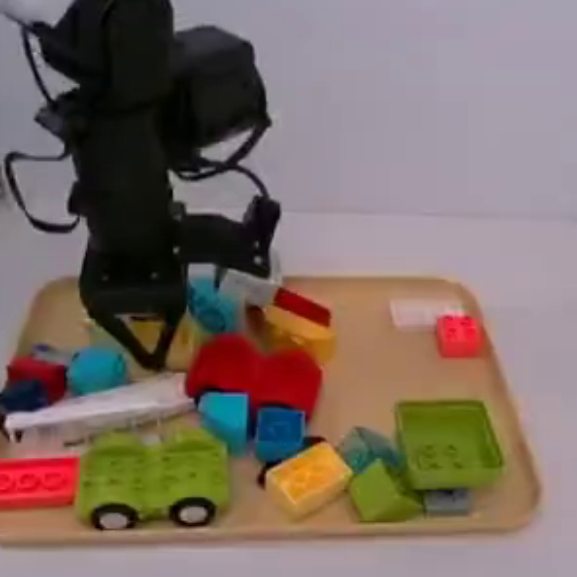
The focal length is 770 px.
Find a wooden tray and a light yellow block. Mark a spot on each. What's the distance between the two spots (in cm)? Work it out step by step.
Wooden tray: at (385, 366), depth ≈ 61.9 cm
Light yellow block: at (311, 478), depth ≈ 49.9 cm
Offset across the image ≈ 8.7 cm
Depth offset = 61.9 - 49.9 = 12.0 cm
Straight-line distance = √(offset across the image² + depth offset²) = √(8.7² + 12.0²) = 14.8 cm
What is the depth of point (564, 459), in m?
0.563
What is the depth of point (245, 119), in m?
0.503
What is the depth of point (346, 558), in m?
0.483
